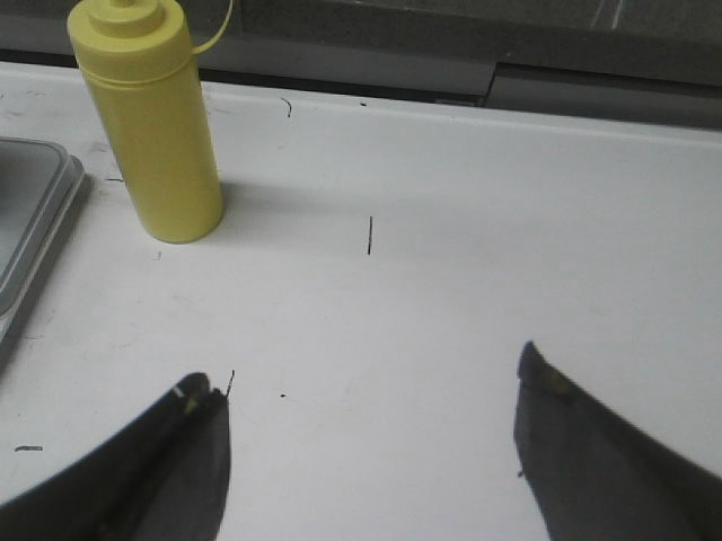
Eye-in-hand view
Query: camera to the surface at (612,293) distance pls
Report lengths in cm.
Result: I'd estimate 41.8 centimetres.
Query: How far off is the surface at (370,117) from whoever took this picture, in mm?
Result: 514 millimetres.
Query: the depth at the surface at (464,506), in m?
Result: 0.321 metres.
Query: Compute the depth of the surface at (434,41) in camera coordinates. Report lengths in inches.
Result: It's roughly 18.5 inches from the lens.
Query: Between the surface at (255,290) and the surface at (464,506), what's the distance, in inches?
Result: My estimate is 7.7 inches.
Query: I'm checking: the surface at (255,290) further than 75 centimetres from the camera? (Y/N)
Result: N
